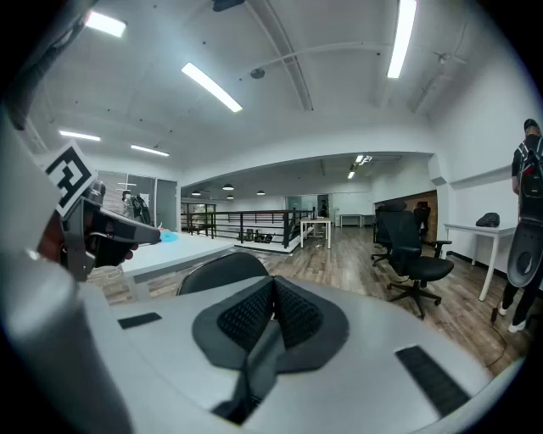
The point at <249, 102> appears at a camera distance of 2.50 metres.
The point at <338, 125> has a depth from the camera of 2.32 metres.
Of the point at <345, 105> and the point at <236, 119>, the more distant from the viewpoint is the point at <236, 119>.
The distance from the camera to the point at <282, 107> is 2.63 metres.
